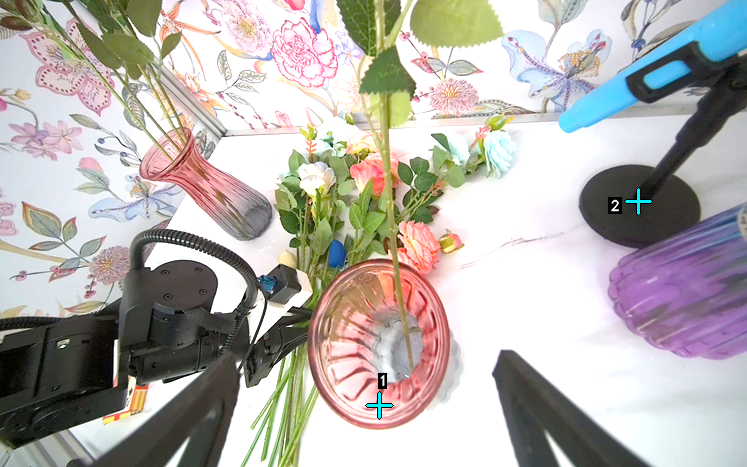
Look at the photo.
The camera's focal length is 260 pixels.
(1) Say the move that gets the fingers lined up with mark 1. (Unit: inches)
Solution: Right: 0.3 inches, down: 3.2 inches
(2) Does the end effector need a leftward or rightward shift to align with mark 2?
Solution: Right
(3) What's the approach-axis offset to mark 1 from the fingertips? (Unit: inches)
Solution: Approx. 1.5 inches
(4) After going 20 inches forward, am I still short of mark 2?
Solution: Nope
